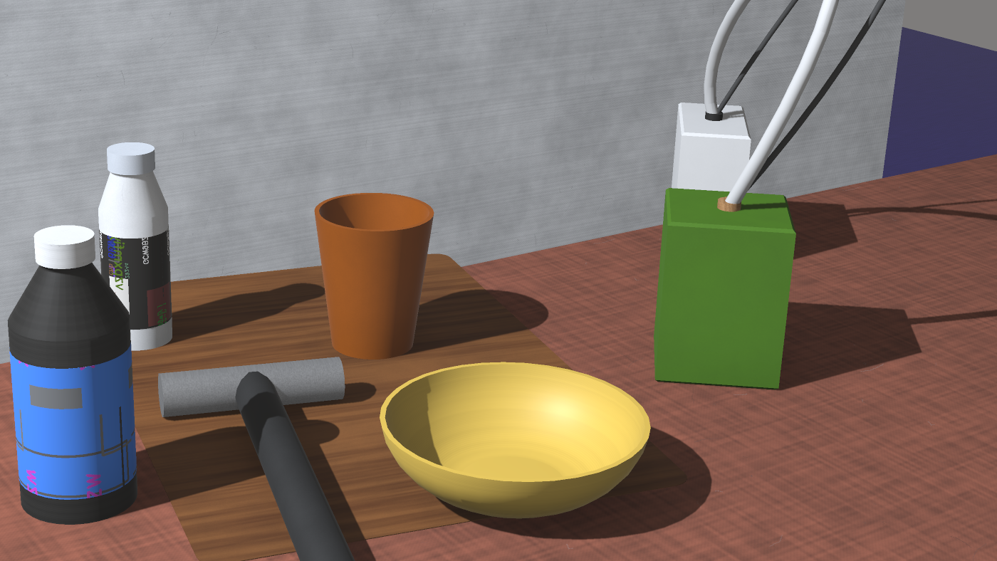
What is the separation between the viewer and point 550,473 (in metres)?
0.93

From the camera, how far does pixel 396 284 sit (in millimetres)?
1053

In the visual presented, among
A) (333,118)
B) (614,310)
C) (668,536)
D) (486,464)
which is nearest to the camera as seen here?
(668,536)

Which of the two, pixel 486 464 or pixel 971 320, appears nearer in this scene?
pixel 486 464

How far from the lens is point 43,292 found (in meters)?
0.83

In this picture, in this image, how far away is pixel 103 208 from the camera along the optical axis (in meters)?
1.05

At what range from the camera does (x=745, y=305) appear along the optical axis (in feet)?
3.40

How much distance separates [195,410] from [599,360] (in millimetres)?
274

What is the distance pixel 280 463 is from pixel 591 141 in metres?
0.93

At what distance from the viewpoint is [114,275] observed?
105.6 cm

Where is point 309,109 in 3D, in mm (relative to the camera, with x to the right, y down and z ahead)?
(-178, -161, 1532)

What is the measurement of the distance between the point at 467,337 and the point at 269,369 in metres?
0.17

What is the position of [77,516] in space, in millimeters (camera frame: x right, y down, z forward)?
(-222, 125, 860)

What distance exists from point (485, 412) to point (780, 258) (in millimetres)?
214

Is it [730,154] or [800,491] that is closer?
[800,491]

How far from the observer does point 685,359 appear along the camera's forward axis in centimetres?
105.2

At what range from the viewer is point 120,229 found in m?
1.04

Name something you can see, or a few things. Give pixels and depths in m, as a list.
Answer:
- cup (373,270): 1.043 m
- bottle (137,243): 1.046 m
